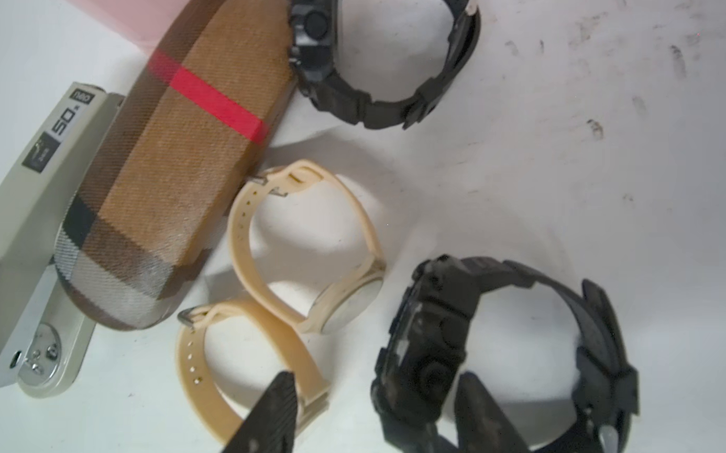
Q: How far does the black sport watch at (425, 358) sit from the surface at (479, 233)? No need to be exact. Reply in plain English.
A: Measured point to point, the surface at (479, 233) and the black sport watch at (425, 358) are 6cm apart.
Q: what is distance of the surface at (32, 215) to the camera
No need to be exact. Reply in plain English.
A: Seen from the camera, the surface at (32, 215) lies at a depth of 15cm.
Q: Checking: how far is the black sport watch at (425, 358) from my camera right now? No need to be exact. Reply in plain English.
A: From the viewpoint of this photo, the black sport watch at (425, 358) is 11cm away.
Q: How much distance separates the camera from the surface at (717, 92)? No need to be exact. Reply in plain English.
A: Relative to the camera, the surface at (717, 92) sits at a depth of 13cm.
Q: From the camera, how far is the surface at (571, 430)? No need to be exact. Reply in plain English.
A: Relative to the camera, the surface at (571, 430) sits at a depth of 13cm.
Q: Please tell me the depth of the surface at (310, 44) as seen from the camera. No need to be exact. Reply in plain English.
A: From where the picture was taken, the surface at (310, 44) is about 12cm away.
